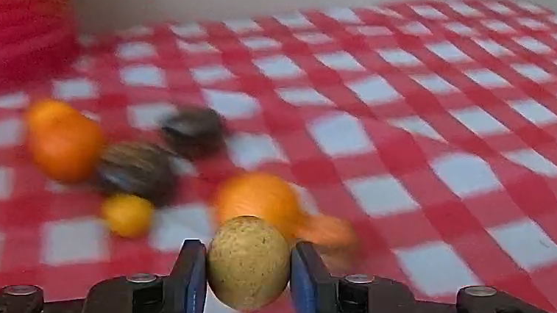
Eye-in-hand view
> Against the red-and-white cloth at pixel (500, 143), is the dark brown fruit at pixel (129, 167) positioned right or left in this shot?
Left
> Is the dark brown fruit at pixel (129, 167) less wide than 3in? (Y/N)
Y
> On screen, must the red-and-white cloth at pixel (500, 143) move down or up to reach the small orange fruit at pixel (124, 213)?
Down
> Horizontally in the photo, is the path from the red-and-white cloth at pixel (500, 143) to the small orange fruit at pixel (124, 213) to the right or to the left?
Left
